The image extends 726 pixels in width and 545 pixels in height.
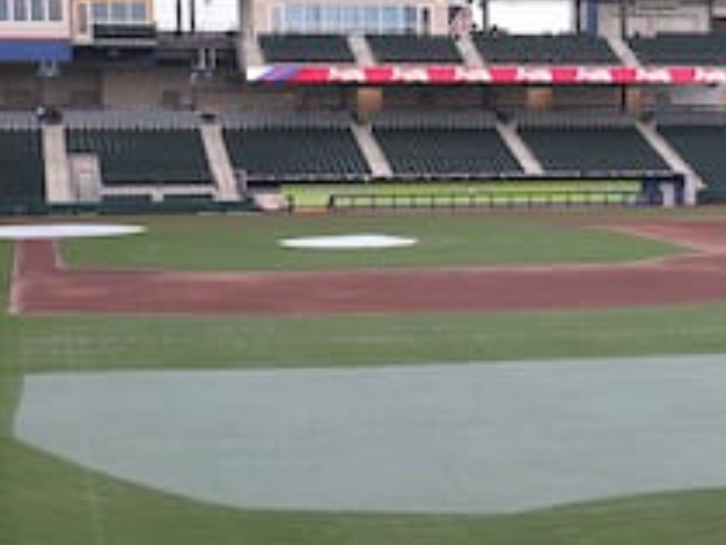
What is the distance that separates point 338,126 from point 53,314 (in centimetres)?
4473

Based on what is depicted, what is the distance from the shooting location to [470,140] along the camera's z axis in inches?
3132

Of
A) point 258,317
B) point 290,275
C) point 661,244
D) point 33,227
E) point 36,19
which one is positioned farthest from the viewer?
point 36,19

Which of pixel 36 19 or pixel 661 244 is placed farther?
pixel 36 19

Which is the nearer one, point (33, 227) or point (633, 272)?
point (633, 272)

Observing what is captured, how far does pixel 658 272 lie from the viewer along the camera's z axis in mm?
44699

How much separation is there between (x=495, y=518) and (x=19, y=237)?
42618 millimetres

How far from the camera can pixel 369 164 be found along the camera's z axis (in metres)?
76.5

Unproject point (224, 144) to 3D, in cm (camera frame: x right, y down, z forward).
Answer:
(-665, -627, 7722)

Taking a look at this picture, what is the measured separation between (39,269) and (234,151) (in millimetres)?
30356

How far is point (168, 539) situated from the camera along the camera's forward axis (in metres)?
17.9

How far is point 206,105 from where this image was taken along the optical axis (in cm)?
8161

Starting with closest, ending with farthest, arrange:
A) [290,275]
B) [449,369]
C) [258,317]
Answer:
[449,369], [258,317], [290,275]

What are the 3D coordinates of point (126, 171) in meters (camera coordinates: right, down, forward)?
(-10.76, -4.63, 73.73)

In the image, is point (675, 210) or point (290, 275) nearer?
point (290, 275)

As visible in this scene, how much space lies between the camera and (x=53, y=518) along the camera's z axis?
18880 mm

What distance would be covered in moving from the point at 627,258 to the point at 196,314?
17503 mm

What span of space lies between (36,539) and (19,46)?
61690 millimetres

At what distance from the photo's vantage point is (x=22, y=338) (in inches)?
1303

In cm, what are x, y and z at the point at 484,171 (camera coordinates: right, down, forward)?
(606, -501, 7626)

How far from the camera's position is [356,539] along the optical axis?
17.6 m

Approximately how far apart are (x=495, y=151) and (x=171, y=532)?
6164 cm

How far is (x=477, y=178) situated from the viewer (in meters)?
75.3
